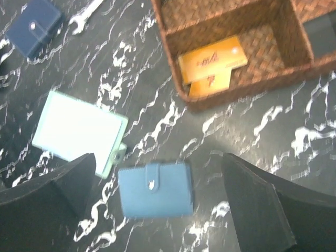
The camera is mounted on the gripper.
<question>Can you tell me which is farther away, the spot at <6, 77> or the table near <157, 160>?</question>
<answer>The spot at <6, 77>.</answer>
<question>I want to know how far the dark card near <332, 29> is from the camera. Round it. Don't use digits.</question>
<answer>Thirty-two centimetres.</answer>
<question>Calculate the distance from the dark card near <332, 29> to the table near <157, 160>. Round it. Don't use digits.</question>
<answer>Thirty-one centimetres.</answer>
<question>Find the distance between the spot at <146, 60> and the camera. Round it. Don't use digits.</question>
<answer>Thirty-seven centimetres.</answer>
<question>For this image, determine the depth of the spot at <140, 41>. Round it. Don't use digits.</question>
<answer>Thirty-eight centimetres.</answer>
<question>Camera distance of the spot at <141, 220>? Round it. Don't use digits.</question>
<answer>Thirty-six centimetres.</answer>
